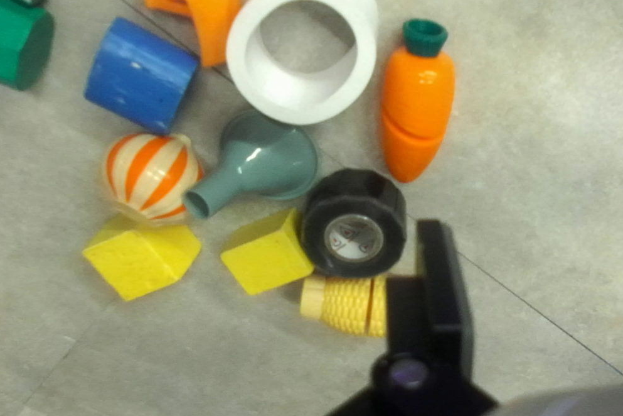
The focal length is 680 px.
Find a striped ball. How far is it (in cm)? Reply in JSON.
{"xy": [153, 169], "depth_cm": 32.0}
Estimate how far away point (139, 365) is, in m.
0.464
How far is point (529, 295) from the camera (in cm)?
41.8
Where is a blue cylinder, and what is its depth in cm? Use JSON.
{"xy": [144, 70], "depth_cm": 30.7}
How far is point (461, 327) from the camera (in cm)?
11.2
